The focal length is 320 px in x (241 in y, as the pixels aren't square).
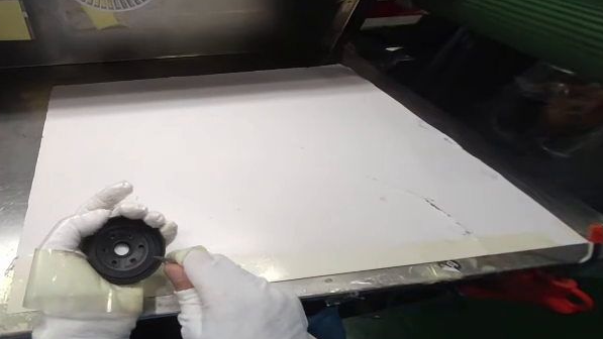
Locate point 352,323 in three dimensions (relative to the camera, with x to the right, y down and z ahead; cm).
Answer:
(11.2, 55.1, 107.7)

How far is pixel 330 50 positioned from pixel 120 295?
28.46 inches

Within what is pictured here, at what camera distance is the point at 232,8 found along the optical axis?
0.57 metres

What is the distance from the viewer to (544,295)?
1.728 ft

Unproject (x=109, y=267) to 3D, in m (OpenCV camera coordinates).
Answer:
(-0.137, 0.102, 0.216)

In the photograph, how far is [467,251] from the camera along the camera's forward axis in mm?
424

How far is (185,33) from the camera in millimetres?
553

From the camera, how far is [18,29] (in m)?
0.37

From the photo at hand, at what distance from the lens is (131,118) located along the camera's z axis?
1.369 feet

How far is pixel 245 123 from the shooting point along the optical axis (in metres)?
0.48

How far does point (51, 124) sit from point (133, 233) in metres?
0.29

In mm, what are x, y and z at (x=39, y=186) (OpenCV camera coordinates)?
(-290, 33, 294)

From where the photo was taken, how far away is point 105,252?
0.22 metres

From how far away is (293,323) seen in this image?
242mm
